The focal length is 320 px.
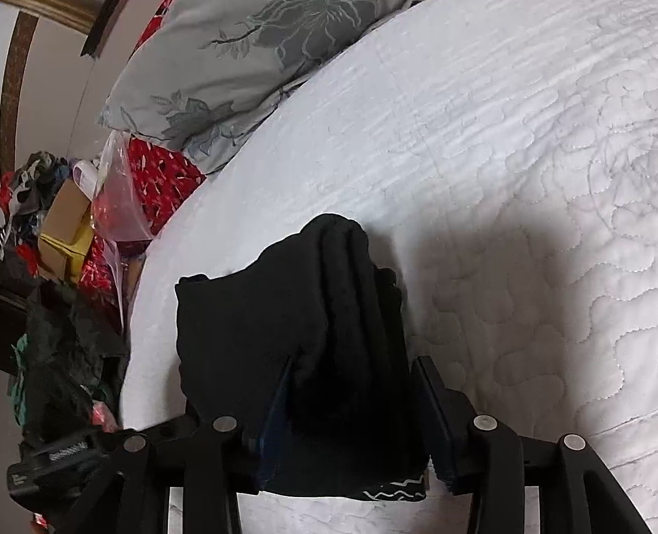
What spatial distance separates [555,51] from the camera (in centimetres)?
12.6

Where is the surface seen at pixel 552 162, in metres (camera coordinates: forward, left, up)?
(0.117, -0.105, 0.051)

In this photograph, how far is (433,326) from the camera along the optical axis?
14.0 centimetres

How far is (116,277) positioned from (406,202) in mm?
823

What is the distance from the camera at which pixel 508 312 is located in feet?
0.38

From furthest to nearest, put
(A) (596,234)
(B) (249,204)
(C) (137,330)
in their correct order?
(C) (137,330) → (B) (249,204) → (A) (596,234)

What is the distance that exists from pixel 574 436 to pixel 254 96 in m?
0.51

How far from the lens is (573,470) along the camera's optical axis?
4.7cm

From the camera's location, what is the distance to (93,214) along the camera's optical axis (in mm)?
772

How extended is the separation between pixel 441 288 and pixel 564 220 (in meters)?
0.07

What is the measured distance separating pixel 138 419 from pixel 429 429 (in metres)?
0.53

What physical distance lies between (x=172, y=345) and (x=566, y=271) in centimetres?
42.1

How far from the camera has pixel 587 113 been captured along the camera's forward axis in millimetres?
107

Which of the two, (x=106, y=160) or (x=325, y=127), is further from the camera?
(x=106, y=160)

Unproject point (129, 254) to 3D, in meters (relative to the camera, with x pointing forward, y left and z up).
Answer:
(0.780, 0.571, 0.043)

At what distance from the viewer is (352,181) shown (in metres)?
0.22

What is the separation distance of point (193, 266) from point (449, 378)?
361mm

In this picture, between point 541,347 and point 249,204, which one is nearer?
point 541,347

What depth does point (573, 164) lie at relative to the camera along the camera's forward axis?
10.9 cm

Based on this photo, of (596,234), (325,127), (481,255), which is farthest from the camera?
(325,127)

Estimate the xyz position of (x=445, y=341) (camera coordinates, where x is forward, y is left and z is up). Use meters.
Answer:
(0.133, -0.052, -0.033)

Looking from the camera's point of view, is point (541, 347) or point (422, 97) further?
point (422, 97)

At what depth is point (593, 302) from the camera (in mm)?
91
